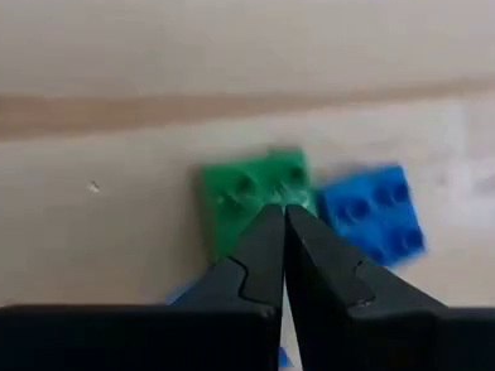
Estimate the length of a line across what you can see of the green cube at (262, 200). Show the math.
True span ≈ 3.3 cm
Edges: (206, 213), (311, 190)
Apparent span = √((311 - 206)² + (213 - 190)²) = 107 px
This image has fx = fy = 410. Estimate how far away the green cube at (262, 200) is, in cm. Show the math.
Depth = focal length × true span / apparent span = 410 × 3.3 / 107 = 12.6 cm
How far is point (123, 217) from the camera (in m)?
0.127
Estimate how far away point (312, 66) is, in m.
0.153
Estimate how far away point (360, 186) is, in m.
0.136
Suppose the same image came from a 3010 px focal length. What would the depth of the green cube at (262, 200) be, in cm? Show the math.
Depth = focal length × true span / apparent span = 3010 × 3.3 / 107 = 92.8 cm
